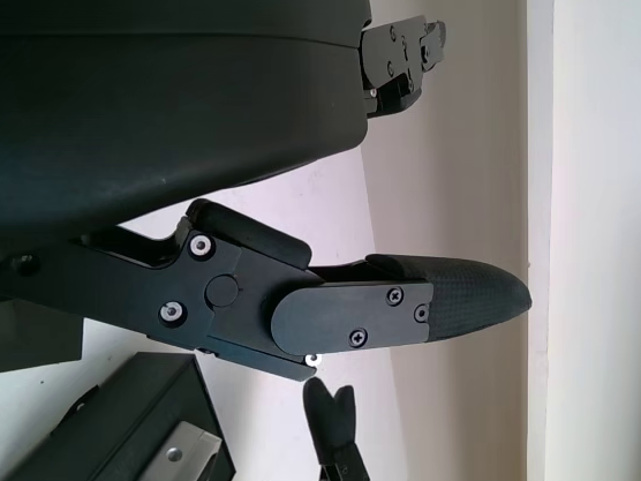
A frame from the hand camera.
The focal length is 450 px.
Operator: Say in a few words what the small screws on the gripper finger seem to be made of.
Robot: Metal
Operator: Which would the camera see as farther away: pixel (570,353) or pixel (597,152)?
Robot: Pixel (570,353)
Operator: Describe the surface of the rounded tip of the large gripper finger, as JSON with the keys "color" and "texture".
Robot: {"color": "black", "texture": "fine grid-like texture"}
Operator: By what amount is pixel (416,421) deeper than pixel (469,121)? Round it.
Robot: About 24 cm
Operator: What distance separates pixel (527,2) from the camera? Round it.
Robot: About 46 cm
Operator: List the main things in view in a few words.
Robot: Black robotic gripper fingers, dark boxy objects, pale surfaces
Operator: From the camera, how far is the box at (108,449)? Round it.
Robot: About 17 cm
